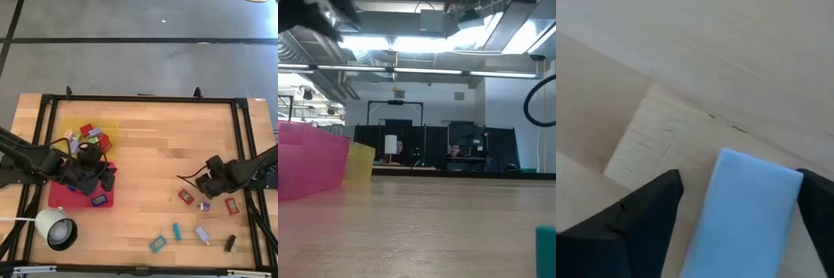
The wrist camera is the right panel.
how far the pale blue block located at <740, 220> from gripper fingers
20 mm
